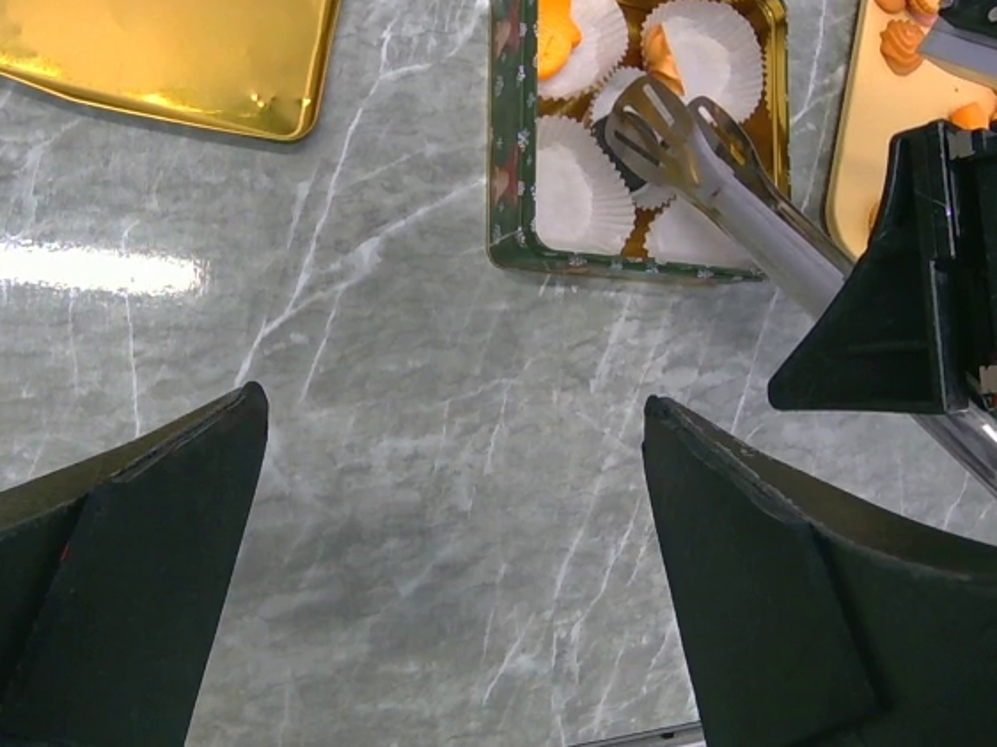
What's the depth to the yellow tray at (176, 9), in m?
0.323
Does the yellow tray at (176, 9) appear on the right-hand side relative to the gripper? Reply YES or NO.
NO
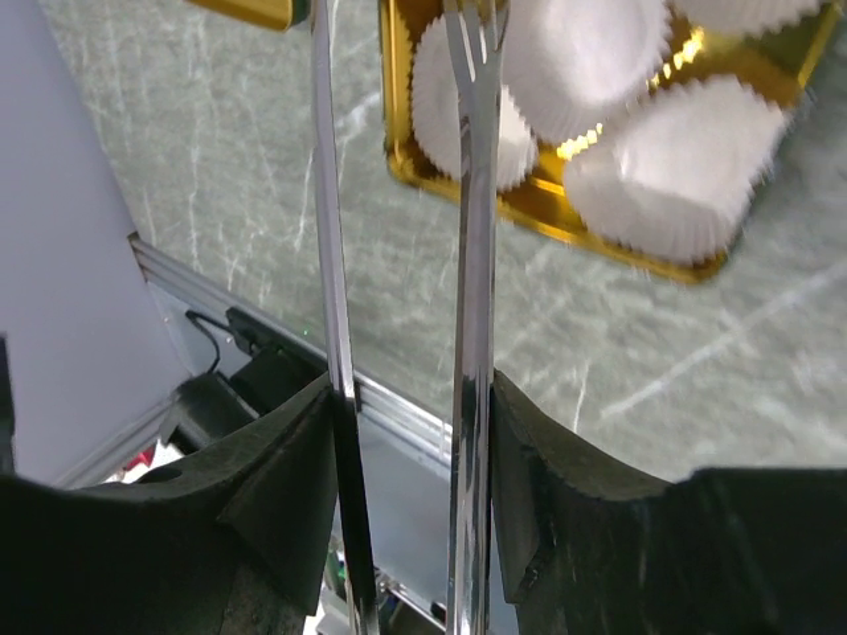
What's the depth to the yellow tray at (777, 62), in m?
0.175
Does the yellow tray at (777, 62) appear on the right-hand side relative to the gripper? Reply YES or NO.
YES
